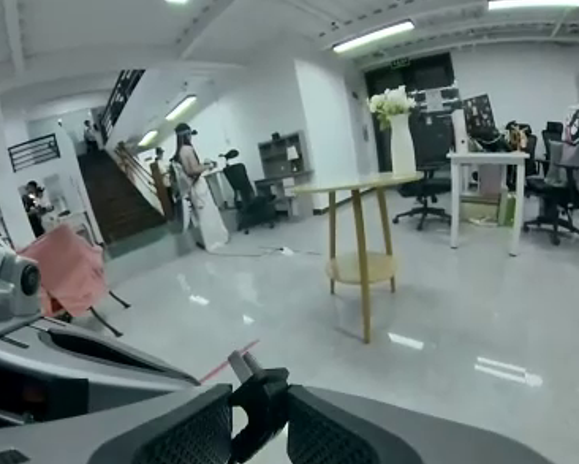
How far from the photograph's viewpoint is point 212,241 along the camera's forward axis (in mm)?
3048

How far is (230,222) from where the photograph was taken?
3.742 metres

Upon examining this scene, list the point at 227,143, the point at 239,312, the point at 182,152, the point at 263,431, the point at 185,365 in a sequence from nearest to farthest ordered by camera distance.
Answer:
the point at 263,431
the point at 185,365
the point at 239,312
the point at 182,152
the point at 227,143

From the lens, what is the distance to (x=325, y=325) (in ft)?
3.959

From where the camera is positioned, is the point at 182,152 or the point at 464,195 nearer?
the point at 464,195

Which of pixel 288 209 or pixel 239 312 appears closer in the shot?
pixel 239 312

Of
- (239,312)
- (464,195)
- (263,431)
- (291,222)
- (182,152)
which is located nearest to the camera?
(263,431)

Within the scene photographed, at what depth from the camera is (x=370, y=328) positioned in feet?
3.676

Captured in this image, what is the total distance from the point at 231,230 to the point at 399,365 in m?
3.224

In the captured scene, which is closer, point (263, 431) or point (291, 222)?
point (263, 431)

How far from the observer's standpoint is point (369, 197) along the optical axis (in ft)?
15.176

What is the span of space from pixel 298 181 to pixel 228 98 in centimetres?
213.2

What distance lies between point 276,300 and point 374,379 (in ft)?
2.807

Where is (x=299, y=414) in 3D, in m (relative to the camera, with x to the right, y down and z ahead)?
(0.006, 0.071, 0.078)

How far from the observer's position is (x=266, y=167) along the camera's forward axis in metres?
4.041

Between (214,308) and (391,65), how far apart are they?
17.735ft

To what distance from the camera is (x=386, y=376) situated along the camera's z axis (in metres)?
0.822

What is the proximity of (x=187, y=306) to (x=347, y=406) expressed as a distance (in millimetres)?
1814

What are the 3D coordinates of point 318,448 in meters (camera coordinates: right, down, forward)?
(0.012, 0.076, 0.065)

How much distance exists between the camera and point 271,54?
11.069 ft

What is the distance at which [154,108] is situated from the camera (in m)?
4.613

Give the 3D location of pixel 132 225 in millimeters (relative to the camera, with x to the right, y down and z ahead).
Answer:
(-3144, -210, 4260)

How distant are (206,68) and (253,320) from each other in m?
3.841
